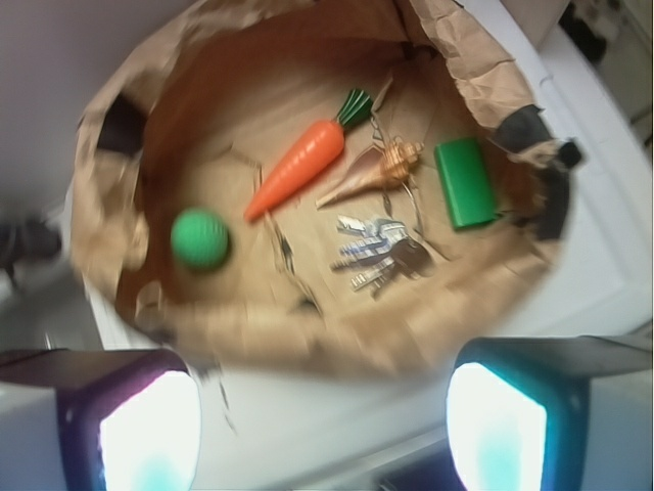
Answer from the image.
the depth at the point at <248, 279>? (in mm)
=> 257 millimeters
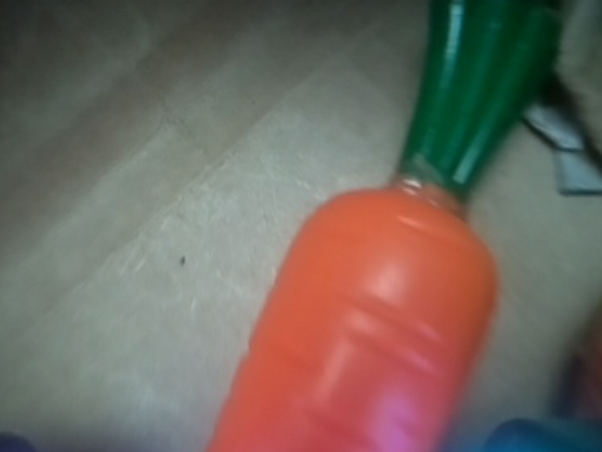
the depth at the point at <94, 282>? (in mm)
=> 87 millimeters
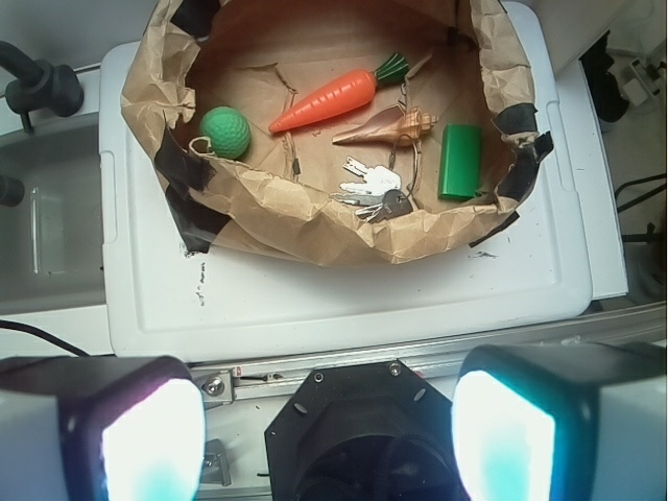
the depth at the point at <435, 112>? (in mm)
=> 295 millimeters
